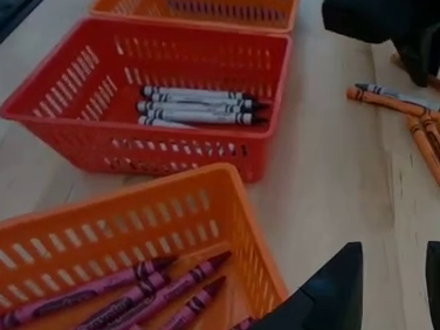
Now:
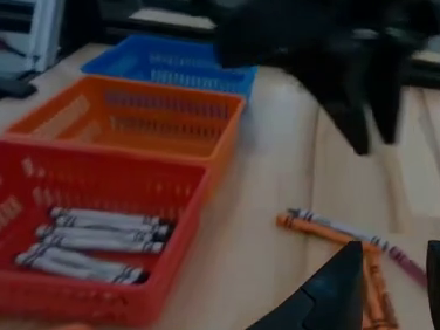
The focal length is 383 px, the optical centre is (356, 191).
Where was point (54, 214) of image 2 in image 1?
[147, 92]
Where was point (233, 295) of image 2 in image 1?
[322, 157]
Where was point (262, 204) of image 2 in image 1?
[330, 81]
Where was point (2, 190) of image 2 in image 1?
[99, 69]
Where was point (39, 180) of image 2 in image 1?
[128, 59]
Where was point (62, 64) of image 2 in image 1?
out of view
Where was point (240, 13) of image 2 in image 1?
moved
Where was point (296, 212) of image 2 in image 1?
[364, 86]
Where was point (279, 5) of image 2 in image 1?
out of view
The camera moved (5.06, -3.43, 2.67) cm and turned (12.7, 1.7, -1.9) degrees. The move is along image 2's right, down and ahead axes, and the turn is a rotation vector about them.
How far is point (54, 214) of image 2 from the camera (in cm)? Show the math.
In image 1: (147, 92)
Lens distortion: too large to triangulate
Depth by eye ≈ 28.2 cm
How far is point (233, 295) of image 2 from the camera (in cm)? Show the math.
In image 1: (322, 157)
Lens distortion: small
With the camera's turn undone = (322, 157) rotated by (-12.7, -1.7, 1.9) degrees = (310, 241)
Shift in x = 310 − 233 = 77 px
Pixels from centre = 310 − 356 = -46 px
Depth = (focal length × move right − pixels from centre × move ahead) ÷ shift = (383 × 5.06 − (-46) × 2.67) ÷ 77 = (1937.98 − (-122.82)) ÷ 77 = 2060.8 ÷ 77 = 26.8 cm
